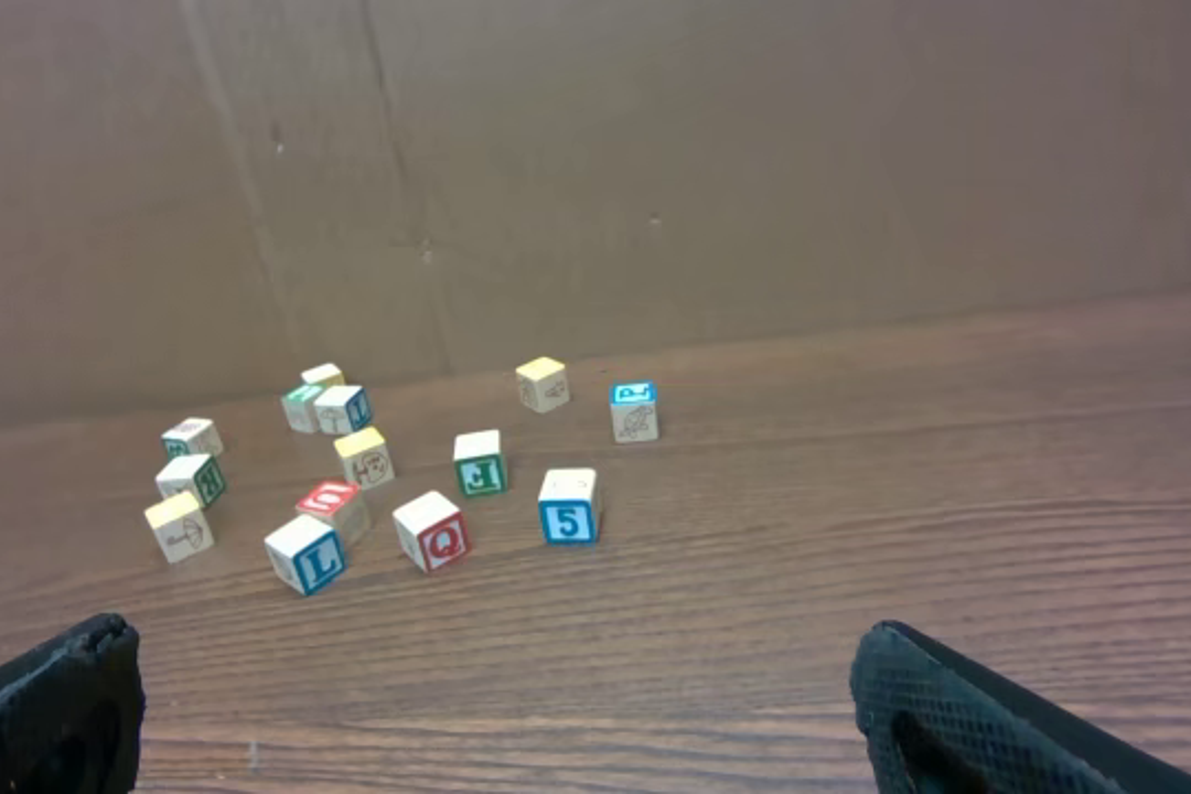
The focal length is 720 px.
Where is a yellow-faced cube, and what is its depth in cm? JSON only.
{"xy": [360, 448], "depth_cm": 48.8}
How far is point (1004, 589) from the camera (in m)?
0.318
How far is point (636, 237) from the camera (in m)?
0.579
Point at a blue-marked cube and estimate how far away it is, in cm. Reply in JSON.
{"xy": [572, 510], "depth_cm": 39.5}
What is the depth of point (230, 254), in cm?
63.5
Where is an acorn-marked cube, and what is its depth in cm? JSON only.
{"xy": [435, 539], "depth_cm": 39.9}
